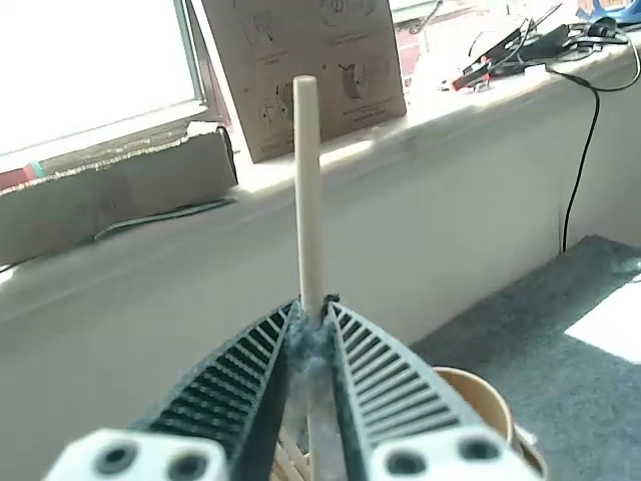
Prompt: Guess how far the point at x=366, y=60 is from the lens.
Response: around 18.2 inches

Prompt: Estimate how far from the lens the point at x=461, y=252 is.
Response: around 22.2 inches

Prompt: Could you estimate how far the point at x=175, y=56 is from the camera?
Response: around 26.4 inches

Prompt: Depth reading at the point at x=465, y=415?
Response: around 3.3 inches

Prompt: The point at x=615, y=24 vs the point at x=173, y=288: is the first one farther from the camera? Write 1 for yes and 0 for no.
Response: 1

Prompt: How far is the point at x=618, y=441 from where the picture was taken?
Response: around 14.7 inches

